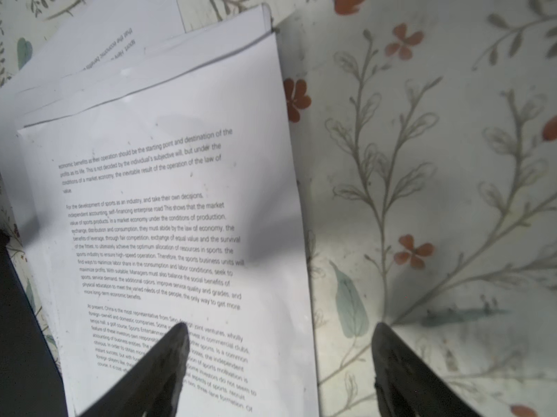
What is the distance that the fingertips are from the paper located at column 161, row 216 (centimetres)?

9.5 centimetres.

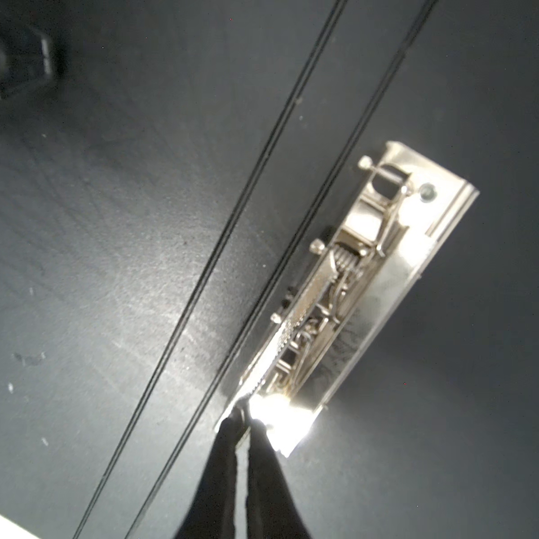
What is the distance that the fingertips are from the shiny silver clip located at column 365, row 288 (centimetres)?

5.7 centimetres.

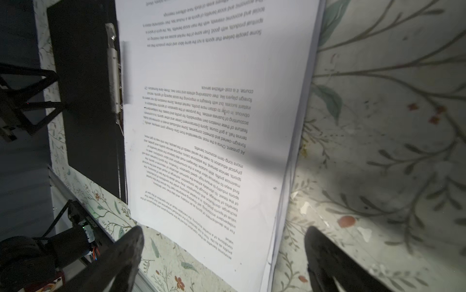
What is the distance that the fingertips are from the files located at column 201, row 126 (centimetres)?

9.5 centimetres.

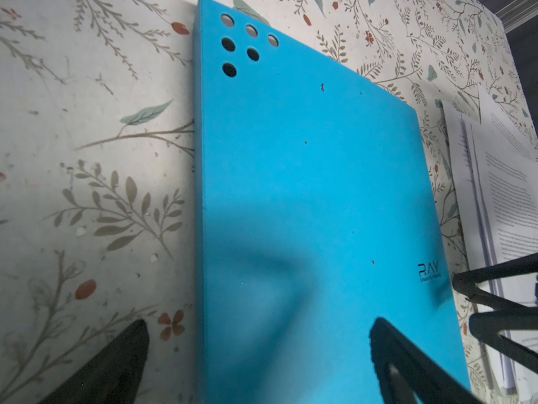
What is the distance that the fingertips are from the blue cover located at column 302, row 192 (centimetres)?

7.0 centimetres.

